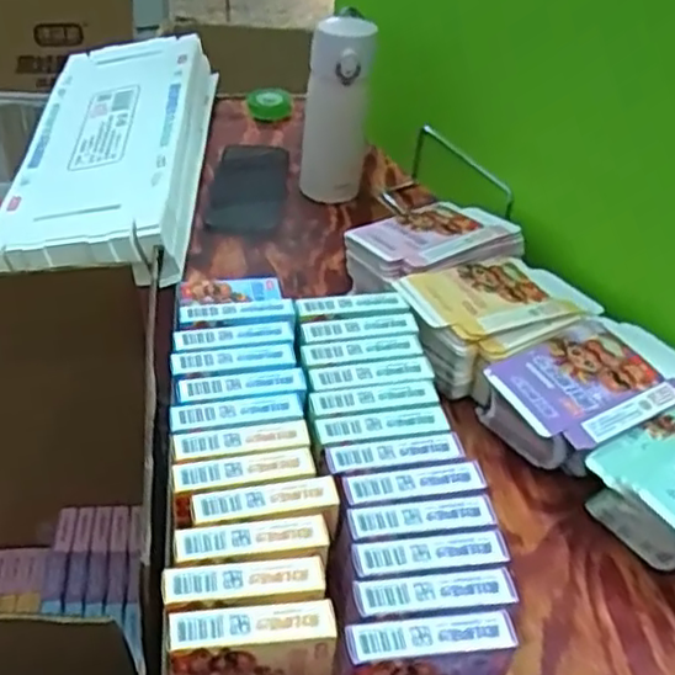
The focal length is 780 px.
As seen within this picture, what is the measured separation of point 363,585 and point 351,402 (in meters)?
0.14

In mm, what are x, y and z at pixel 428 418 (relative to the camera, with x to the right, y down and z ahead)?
(61, 55, 557)

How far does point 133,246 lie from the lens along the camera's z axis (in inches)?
27.88

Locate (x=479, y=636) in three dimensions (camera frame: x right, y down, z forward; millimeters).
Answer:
(75, 161, 449)

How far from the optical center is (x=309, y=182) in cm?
84.7

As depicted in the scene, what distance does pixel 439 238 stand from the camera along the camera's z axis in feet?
2.34

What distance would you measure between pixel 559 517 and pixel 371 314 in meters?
0.20

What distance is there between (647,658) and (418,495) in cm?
17.2

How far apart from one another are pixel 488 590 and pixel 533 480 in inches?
6.19

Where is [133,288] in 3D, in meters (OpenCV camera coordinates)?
(-0.191, -0.046, 0.720)

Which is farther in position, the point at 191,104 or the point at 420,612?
the point at 191,104

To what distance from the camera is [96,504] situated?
101.2cm

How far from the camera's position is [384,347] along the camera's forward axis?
600 mm

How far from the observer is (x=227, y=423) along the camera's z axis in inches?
21.11

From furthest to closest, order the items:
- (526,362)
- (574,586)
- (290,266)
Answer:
(290,266)
(526,362)
(574,586)

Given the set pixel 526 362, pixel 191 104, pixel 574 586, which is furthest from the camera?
pixel 191 104

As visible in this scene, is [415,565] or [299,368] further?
[299,368]

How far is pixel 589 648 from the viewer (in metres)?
0.52

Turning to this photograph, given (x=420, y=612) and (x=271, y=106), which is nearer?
(x=420, y=612)

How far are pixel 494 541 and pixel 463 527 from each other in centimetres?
1.9

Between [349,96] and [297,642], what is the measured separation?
1.692 ft

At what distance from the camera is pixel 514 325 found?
0.64m

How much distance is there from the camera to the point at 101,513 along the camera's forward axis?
100.9 centimetres
